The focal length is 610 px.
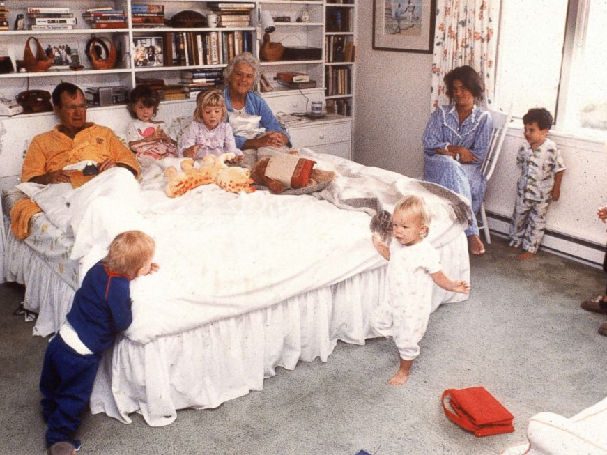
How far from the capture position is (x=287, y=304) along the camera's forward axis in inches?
104

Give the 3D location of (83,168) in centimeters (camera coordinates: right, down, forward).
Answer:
(-126, -33, 347)

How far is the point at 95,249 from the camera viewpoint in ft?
8.10

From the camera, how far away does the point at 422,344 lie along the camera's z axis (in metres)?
2.96

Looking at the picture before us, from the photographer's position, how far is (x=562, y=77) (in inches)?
158

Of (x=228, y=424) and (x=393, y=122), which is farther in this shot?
(x=393, y=122)

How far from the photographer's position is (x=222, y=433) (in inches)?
90.4

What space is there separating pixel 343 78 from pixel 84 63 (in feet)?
7.27

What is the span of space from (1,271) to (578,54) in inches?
149

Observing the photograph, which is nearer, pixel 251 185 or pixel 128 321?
pixel 128 321

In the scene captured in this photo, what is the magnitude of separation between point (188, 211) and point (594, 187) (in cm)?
258

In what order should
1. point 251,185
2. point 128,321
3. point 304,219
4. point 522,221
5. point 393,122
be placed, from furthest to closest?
point 393,122, point 522,221, point 251,185, point 304,219, point 128,321

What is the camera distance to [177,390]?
2.38 metres

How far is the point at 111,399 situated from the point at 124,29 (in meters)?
2.59

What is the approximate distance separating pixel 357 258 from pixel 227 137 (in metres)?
1.42

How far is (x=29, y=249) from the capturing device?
321 centimetres

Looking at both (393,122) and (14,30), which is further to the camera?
(393,122)

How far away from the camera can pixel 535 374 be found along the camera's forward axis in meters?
2.70

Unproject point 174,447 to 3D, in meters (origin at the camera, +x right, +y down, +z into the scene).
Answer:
(-0.47, 0.80, 2.22)

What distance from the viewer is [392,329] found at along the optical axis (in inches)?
113

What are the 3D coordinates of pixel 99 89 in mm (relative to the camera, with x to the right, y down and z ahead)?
(-1350, -912, 4021)

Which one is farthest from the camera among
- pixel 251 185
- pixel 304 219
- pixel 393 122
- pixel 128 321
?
pixel 393 122

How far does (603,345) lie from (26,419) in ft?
8.54
